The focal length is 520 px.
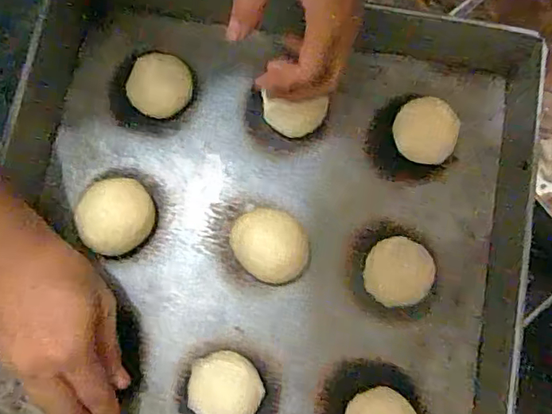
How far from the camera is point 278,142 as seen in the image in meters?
0.470

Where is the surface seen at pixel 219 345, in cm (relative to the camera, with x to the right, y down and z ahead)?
(-4.7, 11.6, 43.9)

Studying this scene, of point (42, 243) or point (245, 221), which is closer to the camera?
point (42, 243)

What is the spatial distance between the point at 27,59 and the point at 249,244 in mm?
231

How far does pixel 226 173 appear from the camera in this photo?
0.465 m

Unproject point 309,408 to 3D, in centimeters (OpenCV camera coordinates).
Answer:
(2.7, 16.5, 42.5)

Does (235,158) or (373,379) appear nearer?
(373,379)

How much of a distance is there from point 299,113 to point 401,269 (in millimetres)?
163

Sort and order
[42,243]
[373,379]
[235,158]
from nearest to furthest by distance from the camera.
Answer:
[42,243]
[373,379]
[235,158]

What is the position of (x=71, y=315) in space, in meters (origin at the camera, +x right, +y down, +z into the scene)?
(-0.138, 0.073, 0.350)

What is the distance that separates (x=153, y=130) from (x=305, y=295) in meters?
0.199

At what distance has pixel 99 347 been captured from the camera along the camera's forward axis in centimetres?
36.6

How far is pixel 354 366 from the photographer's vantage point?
43.1 centimetres

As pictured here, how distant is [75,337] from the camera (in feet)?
1.139

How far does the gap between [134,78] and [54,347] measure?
242 millimetres

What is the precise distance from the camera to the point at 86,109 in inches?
18.35

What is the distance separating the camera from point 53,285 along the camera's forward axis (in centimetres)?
35.2

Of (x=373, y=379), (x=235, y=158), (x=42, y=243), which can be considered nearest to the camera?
(x=42, y=243)

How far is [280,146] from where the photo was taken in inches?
18.53

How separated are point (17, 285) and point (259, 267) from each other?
17.8 centimetres

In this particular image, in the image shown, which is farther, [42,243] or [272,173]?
[272,173]

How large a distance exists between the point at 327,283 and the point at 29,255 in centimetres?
23.5

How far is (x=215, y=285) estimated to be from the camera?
1.469 feet
